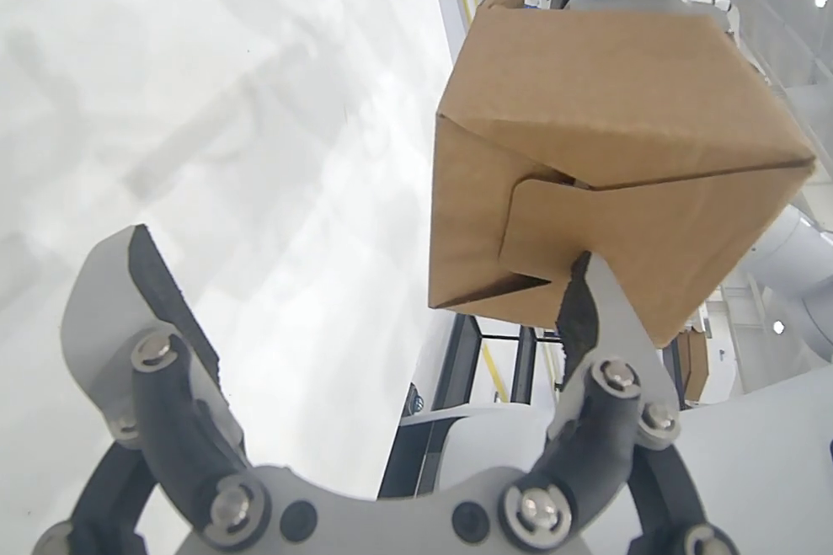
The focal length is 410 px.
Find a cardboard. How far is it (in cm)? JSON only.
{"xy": [633, 139], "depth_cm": 8.5}
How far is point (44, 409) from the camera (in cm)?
15.0
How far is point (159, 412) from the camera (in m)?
0.068
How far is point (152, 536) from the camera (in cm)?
18.6
